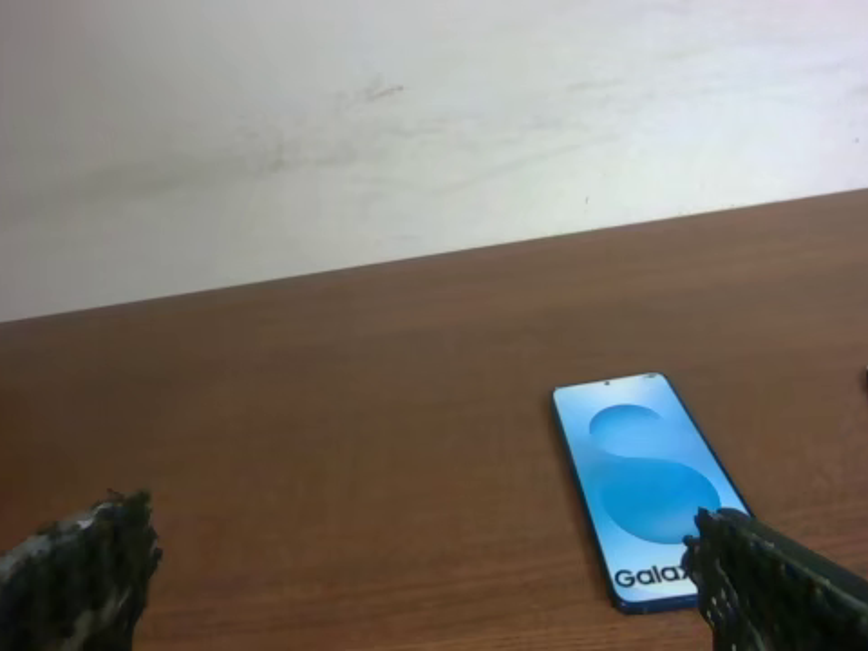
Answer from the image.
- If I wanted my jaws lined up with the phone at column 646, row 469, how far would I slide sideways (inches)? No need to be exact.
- 5in right.
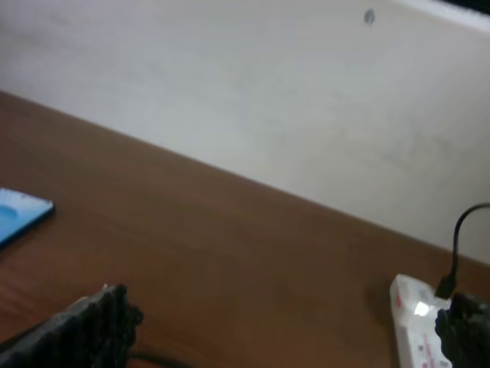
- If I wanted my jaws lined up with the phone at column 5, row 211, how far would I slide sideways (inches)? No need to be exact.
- 12in left.
